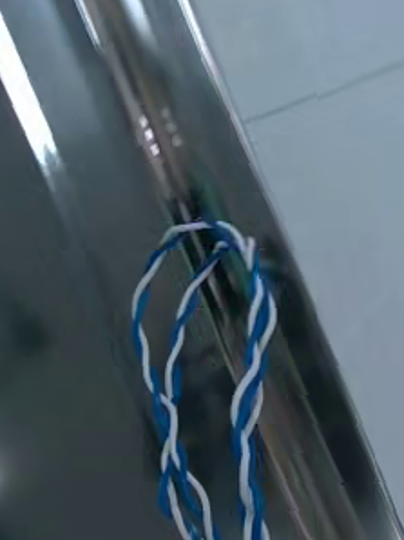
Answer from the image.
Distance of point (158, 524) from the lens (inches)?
I'd say 8.6 inches.
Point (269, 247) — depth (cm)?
Estimated at 19.6 centimeters.
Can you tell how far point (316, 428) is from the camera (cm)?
Roughly 19.2 centimeters from the viewpoint.
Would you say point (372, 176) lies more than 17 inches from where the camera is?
no
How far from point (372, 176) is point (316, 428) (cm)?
Roughly 8.1 centimeters.
